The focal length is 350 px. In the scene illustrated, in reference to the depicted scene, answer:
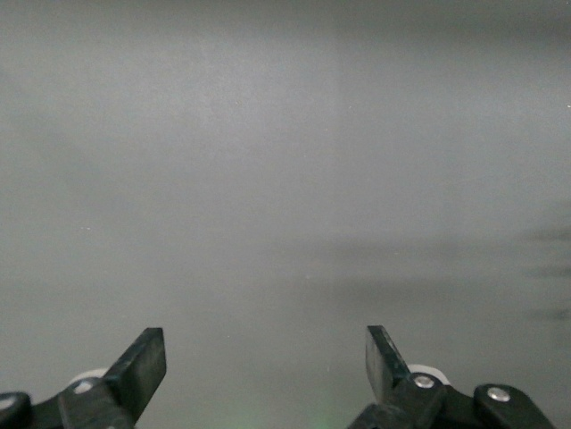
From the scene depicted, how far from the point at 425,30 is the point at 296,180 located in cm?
30.5

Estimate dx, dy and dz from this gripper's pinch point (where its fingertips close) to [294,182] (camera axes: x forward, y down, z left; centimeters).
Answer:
(41.7, -12.2, -2.1)

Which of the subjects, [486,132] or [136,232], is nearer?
[486,132]

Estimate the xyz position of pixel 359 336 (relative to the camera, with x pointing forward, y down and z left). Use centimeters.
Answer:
(63.1, 21.6, -13.1)

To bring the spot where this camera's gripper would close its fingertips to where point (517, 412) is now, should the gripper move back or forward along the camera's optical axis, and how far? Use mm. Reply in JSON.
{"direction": "back", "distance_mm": 75}

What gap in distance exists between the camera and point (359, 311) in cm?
62.2

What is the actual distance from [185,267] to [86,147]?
26.1cm

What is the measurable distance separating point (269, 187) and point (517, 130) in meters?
0.41

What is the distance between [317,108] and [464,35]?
0.828ft

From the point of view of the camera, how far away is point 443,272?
60.5cm

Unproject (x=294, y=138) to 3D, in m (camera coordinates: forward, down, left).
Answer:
(0.568, -0.131, -0.011)

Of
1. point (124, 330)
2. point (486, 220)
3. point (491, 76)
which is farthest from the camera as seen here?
point (124, 330)

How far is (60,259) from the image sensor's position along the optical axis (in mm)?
617

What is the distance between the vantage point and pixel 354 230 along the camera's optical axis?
59.4cm

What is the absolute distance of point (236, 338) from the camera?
0.64 metres

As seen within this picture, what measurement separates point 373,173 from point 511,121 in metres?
0.24

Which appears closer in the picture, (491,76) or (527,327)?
(491,76)

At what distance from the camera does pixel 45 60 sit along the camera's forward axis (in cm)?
55.4

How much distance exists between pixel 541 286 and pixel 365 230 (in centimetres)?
33.1

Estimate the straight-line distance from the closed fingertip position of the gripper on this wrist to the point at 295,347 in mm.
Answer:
506

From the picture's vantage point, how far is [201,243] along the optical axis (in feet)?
1.99

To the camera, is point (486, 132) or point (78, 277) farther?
point (78, 277)

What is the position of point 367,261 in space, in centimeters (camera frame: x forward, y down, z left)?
(60.4, 7.5, -13.8)

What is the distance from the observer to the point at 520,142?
22.08 inches

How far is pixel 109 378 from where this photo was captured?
11.5 cm

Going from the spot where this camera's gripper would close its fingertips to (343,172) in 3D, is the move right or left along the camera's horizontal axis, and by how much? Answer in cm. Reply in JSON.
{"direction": "right", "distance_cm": 10.3}

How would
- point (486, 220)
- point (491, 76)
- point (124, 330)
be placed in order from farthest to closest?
point (124, 330), point (486, 220), point (491, 76)
